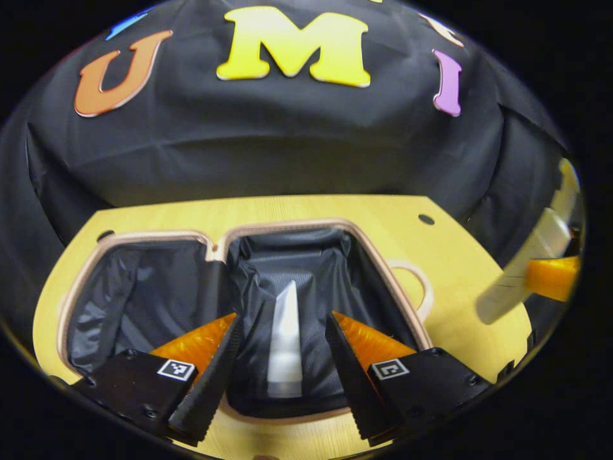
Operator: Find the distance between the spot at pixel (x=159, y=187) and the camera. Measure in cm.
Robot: about 39.2 cm
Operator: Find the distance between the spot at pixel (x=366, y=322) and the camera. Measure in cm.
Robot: about 23.6 cm
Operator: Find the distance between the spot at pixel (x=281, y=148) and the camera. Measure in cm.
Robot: about 41.3 cm
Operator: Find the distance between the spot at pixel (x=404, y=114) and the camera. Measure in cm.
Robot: about 39.8 cm
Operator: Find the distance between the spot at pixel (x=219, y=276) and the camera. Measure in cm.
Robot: about 21.5 cm
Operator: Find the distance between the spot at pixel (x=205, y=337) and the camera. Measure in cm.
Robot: about 9.6 cm
